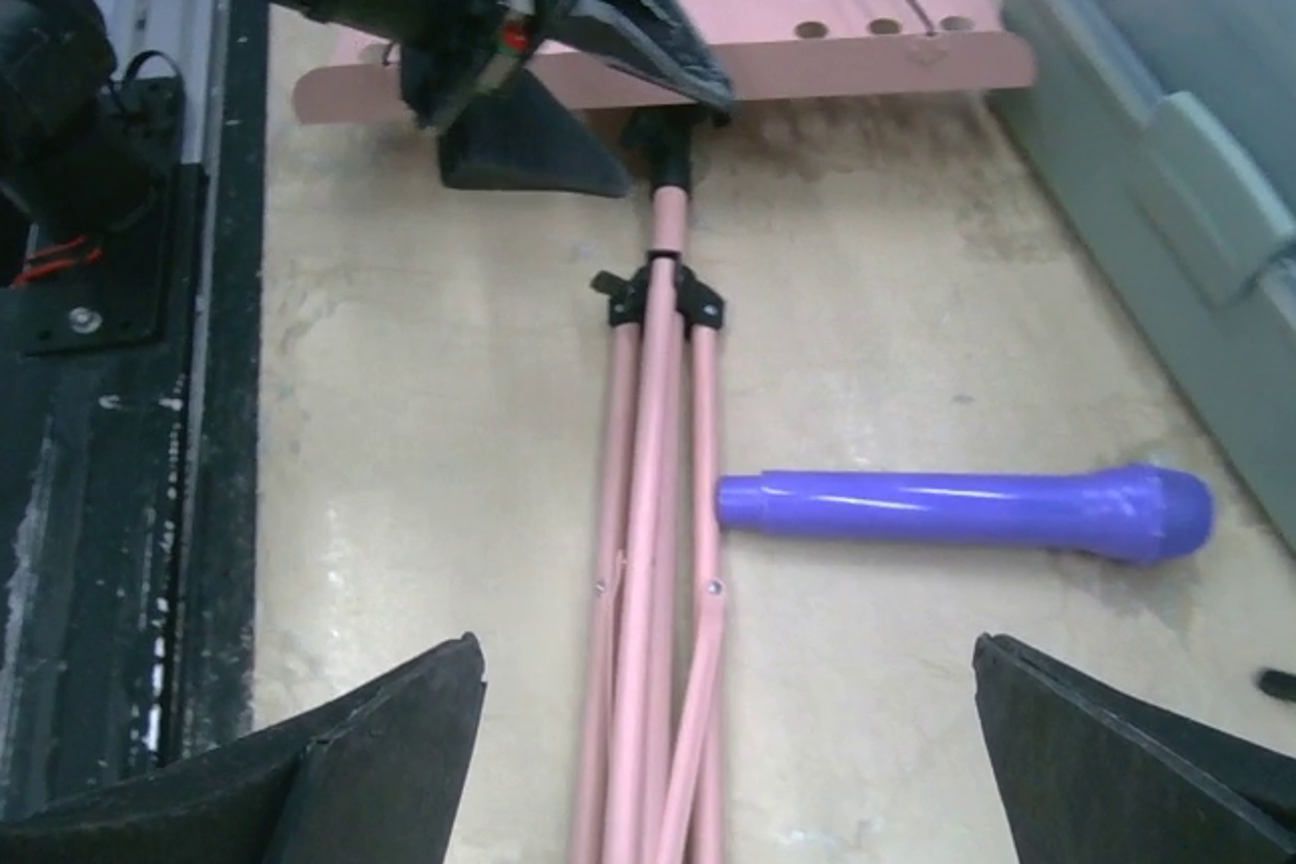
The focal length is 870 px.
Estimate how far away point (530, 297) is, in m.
0.495
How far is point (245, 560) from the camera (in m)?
0.422
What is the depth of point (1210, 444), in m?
0.469
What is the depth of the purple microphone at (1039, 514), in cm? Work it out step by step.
Physical span ≈ 23.0 cm
Edge pixels: (719, 514), (1212, 514)
Span in pixels = 1212 - 719 = 493 px
Distance from the camera = focal length × physical span / span in pixels = 870 × 23.0 / 493 = 40.6 cm
